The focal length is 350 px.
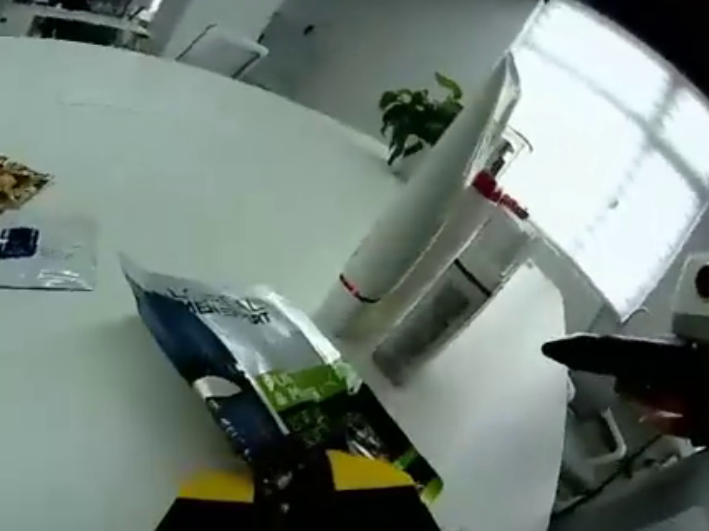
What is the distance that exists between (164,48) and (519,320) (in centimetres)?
275.8

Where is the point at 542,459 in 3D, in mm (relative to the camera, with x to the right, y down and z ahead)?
(177, 163, 245)

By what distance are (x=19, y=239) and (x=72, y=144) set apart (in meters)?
0.14

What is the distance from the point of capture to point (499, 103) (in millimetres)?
149

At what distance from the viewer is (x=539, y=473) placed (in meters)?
0.22

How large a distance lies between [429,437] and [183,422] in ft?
0.47

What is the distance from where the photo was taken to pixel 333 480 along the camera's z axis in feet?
0.28

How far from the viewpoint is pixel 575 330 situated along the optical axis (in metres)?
1.97

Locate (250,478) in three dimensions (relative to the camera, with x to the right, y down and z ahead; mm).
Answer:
(-29, 63, 86)

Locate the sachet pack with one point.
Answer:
[269,384]

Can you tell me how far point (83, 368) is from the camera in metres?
0.10

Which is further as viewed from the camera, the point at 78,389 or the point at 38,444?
the point at 78,389

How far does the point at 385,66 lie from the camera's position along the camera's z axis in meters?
2.53

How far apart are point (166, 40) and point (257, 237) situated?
269.8cm

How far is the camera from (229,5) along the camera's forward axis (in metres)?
2.04

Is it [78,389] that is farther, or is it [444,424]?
[444,424]

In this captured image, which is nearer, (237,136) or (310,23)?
(237,136)

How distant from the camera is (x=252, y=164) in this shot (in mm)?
379
